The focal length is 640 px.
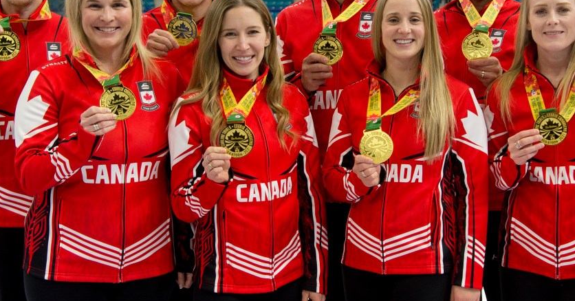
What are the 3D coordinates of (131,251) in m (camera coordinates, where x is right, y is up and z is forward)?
(-0.55, -0.36, 2.35)

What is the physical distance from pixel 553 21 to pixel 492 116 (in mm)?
433

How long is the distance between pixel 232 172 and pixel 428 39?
89cm

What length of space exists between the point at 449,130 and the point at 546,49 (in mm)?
497

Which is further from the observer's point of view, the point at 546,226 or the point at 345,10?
the point at 345,10

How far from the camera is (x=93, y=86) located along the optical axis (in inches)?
94.2

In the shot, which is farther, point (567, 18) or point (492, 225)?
point (492, 225)

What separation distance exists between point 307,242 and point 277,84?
2.02 ft

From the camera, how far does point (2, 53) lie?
106 inches

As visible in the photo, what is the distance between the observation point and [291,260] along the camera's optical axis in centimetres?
238

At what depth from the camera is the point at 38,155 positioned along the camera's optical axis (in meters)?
2.22

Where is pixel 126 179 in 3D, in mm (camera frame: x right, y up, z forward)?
(-569, -102, 2358)

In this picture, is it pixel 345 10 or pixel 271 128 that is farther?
pixel 345 10

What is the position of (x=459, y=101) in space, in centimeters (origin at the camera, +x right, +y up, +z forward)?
(65, 18, 234)

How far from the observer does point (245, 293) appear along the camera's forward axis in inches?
89.8

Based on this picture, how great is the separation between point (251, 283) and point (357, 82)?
860 mm

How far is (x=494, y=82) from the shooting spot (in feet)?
8.18

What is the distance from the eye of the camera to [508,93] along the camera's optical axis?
236cm

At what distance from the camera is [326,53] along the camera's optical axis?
2.84 m

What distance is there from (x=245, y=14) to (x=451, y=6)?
44.8 inches

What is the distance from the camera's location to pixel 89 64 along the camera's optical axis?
238 centimetres
